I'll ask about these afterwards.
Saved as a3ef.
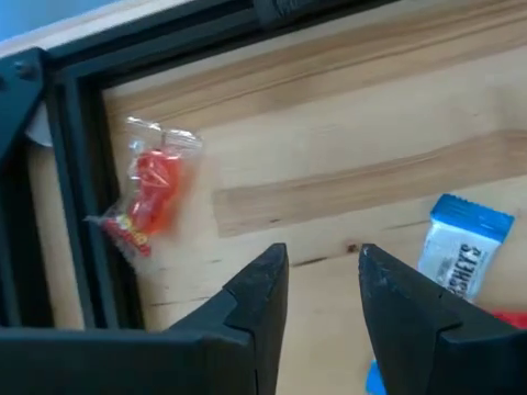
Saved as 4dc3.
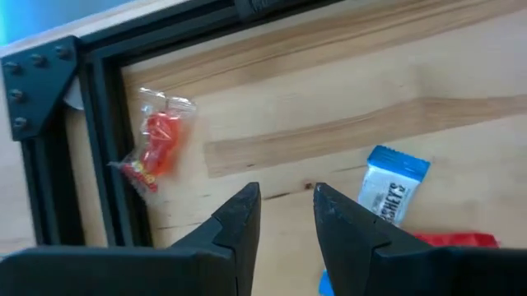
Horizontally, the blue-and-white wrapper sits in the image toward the right.
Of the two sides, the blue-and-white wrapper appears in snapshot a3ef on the right.
